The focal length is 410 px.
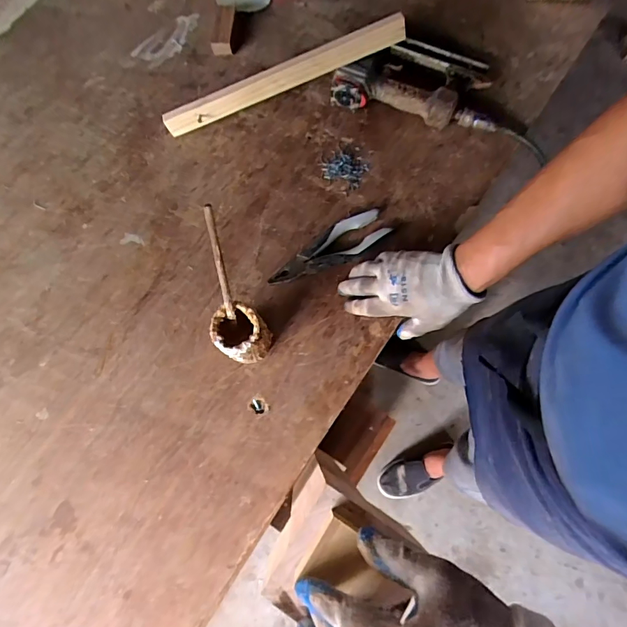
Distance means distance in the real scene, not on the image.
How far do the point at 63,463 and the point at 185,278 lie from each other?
292 mm

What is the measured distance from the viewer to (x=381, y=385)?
1296 millimetres

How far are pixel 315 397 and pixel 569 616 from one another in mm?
1117

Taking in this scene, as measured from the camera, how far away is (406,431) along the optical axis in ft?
4.03

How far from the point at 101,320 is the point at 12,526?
281mm

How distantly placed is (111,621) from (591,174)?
0.72m

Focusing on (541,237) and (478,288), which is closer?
(541,237)

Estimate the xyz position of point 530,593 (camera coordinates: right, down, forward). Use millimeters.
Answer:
(592, 763, 1129)

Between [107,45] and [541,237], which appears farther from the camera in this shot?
[107,45]

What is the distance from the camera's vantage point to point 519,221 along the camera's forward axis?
0.43m

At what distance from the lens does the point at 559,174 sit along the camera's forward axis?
40.6 cm

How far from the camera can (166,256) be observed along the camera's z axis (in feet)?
2.02

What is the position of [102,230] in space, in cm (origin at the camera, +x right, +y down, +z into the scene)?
(-31.6, -12.4, 62.0)

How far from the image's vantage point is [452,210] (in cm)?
62.7

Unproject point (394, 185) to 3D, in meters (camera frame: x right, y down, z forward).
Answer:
(0.125, -0.197, 0.636)

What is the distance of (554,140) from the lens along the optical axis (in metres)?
1.36

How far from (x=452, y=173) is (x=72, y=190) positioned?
0.58 m

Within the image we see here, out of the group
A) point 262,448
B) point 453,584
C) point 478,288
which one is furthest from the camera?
point 262,448

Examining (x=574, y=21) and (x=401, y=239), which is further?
(x=574, y=21)

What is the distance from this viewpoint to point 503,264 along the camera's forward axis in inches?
17.99

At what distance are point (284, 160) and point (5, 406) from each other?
1.727 feet

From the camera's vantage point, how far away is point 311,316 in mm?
596

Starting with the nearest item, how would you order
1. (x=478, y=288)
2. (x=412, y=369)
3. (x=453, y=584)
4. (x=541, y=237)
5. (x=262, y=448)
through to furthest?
(x=453, y=584) < (x=541, y=237) < (x=478, y=288) < (x=262, y=448) < (x=412, y=369)
